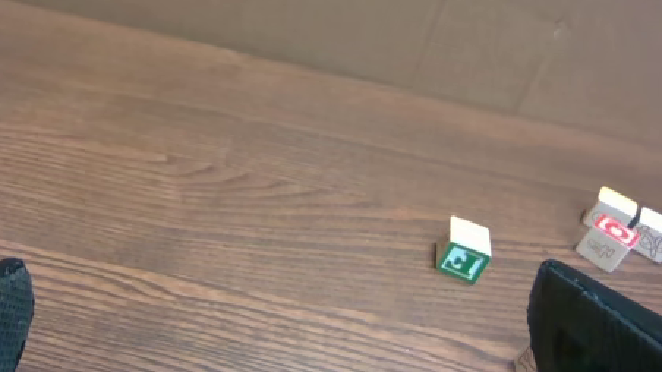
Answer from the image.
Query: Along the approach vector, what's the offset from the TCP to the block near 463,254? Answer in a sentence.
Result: The forward distance from the fingertips along the tool axis to the block near 463,254 is 7 in.
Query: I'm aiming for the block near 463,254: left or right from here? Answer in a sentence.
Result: To grasp the block near 463,254, the jaws have to slide right.
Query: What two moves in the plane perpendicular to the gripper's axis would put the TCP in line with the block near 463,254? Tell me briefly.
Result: Move 5 in to the right and 6 in down.
